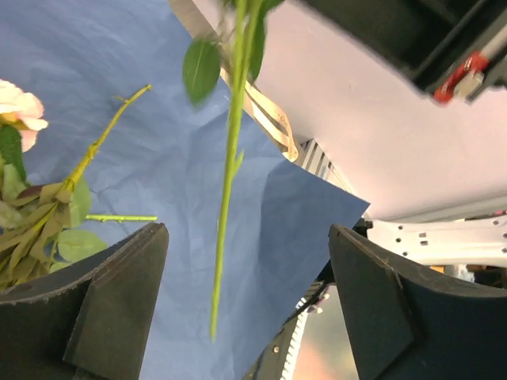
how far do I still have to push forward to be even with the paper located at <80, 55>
The paper located at <80, 55> is 26.8 cm ahead.
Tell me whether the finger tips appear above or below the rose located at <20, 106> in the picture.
The finger tips appear below the rose located at <20, 106> in the picture.
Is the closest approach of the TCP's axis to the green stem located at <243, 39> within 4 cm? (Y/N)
N
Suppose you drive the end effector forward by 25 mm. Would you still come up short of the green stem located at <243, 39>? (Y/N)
Y
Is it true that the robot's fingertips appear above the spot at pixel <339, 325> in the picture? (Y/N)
Y.
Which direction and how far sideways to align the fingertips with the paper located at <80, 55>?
About 19.5 cm left, I think.
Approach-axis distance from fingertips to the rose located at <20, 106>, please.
Around 13.6 cm forward.
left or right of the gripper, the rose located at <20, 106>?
The rose located at <20, 106>? left.
